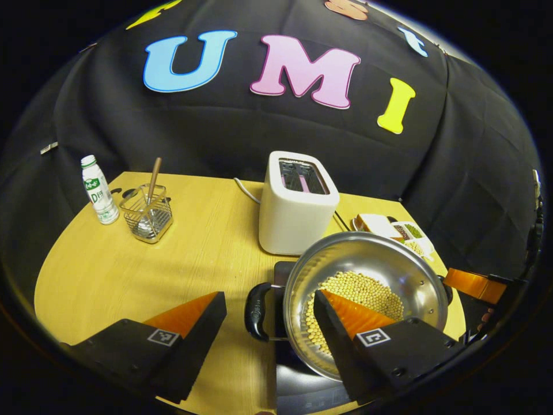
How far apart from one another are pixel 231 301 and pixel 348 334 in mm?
248

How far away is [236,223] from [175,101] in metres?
0.523

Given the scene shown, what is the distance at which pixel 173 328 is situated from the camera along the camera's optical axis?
7.4cm

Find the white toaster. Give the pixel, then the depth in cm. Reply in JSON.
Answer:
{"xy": [295, 210], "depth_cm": 28.6}

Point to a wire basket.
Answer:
(148, 212)

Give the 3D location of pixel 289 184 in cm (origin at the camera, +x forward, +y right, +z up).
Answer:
(31.3, 2.2, 4.6)

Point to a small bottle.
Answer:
[99,189]

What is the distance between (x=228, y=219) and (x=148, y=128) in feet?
1.661

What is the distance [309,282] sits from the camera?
239 millimetres

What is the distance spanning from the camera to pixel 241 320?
9.55 inches

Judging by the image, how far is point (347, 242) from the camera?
0.844ft

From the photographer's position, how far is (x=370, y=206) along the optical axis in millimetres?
589

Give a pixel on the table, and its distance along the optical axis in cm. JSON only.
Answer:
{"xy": [131, 271], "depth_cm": 26.0}

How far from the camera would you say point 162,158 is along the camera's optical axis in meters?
0.579

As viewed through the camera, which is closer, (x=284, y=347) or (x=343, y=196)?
(x=284, y=347)

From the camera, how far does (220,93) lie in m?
0.481

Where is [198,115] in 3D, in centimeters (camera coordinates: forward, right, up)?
(51.9, -26.4, 36.1)

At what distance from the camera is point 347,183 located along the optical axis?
758 mm

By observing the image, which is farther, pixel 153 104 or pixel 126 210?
pixel 153 104

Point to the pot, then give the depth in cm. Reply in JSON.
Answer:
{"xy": [408, 271], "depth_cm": 24.6}

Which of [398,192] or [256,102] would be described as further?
[398,192]

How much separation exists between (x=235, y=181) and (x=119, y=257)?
44.4cm
